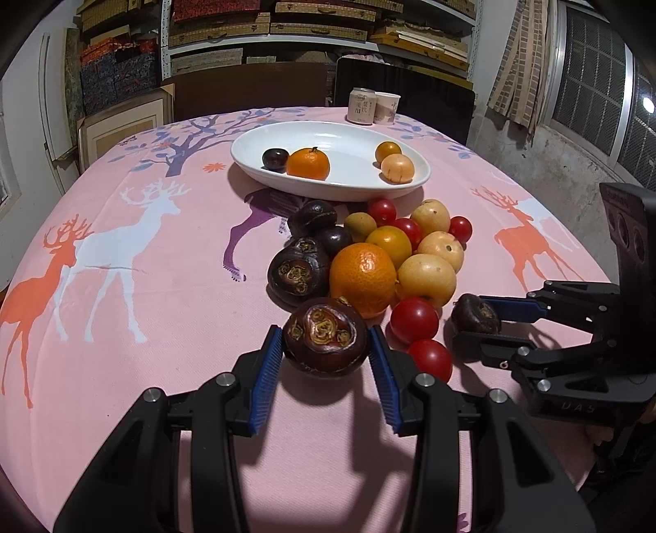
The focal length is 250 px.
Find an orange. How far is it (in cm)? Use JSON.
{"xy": [363, 272], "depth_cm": 13.8}
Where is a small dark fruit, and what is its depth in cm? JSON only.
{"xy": [326, 343], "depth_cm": 10.6}
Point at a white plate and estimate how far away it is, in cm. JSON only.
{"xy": [351, 169], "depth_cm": 31.2}
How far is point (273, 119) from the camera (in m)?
0.498
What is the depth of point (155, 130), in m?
0.459
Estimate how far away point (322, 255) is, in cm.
16.5
